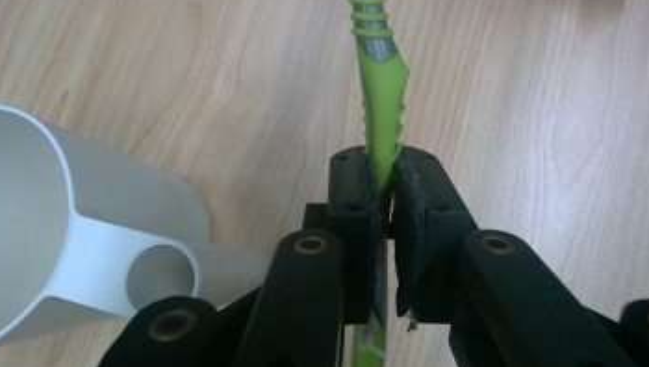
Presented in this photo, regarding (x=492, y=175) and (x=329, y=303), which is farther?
(x=492, y=175)

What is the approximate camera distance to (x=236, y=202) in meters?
0.213

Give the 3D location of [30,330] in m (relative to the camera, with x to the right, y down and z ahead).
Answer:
(-0.086, 0.043, 0.123)

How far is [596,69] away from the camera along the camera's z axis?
0.634ft

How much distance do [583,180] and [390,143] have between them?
0.139m

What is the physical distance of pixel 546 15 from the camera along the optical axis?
203 mm

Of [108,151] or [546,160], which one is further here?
[546,160]

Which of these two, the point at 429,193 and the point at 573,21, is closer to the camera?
the point at 429,193

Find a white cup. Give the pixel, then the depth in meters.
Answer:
[52,225], 0.189 meters

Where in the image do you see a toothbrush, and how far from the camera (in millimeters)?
(377, 93), 92 millimeters

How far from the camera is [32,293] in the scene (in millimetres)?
174

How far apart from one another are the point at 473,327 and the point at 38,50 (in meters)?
0.295

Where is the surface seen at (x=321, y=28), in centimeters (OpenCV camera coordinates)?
(-0.1, -8.7, 22.3)

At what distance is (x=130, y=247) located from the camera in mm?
113

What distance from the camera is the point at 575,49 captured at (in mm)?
197

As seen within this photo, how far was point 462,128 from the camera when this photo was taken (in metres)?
0.199

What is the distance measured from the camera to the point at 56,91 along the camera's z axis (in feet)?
0.808

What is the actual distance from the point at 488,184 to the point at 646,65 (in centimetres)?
9.9

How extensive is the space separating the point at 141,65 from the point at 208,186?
3.44 inches
